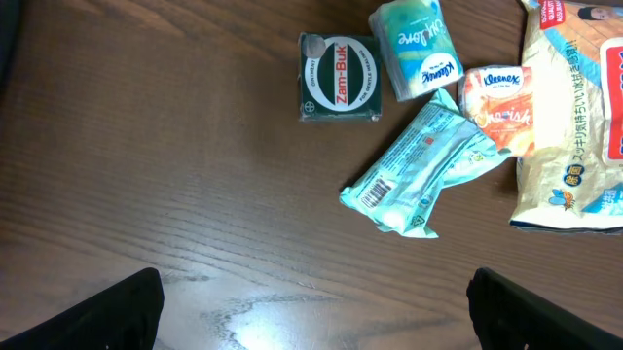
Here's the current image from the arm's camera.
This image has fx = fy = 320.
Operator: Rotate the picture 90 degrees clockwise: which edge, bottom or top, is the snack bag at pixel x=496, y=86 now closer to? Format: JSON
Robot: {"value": "bottom"}
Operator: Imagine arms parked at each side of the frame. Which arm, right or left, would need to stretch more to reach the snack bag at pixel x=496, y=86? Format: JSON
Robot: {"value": "left"}
